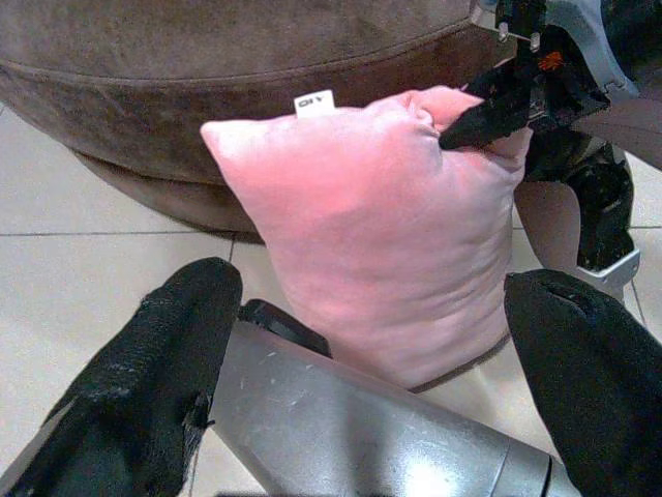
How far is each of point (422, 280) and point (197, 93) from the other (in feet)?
0.823

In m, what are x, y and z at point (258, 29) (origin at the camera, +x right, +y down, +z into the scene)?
(-0.056, -0.154, 0.298)

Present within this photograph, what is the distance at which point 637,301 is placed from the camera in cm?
56.1

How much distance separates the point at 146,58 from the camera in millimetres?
318

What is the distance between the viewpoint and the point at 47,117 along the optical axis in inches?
16.92

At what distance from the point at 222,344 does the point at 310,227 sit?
0.262 metres

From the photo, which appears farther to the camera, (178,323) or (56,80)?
(56,80)

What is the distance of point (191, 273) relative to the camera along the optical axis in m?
0.080

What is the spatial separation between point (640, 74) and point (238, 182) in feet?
0.873

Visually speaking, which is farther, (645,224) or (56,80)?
(645,224)

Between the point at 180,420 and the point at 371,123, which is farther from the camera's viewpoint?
the point at 371,123

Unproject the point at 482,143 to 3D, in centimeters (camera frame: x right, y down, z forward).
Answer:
(10.6, -7.5, 30.6)

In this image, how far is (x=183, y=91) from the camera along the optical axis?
0.337 metres

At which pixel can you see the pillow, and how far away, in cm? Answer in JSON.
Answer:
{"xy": [384, 227], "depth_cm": 33.5}

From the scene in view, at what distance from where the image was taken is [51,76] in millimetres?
356

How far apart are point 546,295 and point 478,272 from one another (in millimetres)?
339

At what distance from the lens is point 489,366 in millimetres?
552

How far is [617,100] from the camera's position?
0.244 m
